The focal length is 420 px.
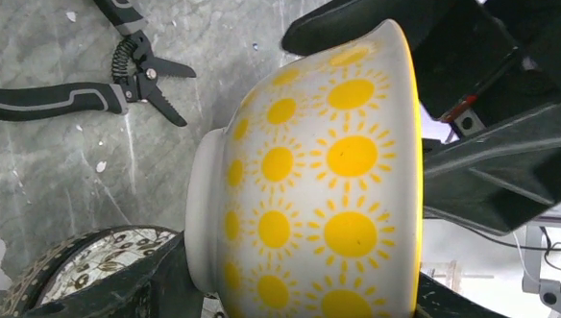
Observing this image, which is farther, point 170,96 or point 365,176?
point 170,96

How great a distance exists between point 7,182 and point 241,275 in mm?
196

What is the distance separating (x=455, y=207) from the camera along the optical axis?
158 mm

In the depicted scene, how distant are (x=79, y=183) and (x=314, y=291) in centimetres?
22.6

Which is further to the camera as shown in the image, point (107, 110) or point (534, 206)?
point (107, 110)

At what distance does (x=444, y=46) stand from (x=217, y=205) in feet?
0.48

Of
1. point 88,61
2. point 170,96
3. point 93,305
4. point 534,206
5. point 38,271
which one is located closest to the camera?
point 93,305

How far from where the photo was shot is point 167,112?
0.33 metres

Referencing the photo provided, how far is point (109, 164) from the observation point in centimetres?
28.6

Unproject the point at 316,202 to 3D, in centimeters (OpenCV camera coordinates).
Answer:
(0.8, 0.9, 8.7)

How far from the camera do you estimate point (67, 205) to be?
0.26 meters

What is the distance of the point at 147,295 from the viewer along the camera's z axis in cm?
8.7

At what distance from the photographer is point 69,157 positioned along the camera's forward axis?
0.26m

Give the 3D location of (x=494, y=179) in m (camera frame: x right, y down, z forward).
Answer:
(0.076, 0.007, 0.143)

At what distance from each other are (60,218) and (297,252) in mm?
219

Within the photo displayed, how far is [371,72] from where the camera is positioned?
9.4 centimetres

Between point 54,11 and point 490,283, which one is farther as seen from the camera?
point 490,283

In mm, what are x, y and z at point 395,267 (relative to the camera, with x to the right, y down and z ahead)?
(22, 21, 78)

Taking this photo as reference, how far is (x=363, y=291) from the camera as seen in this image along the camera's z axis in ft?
0.27

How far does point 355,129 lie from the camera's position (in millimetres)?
88

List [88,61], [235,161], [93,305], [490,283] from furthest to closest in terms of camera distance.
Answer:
[490,283] → [88,61] → [235,161] → [93,305]

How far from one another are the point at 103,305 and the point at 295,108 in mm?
59

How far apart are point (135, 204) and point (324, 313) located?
0.807 ft
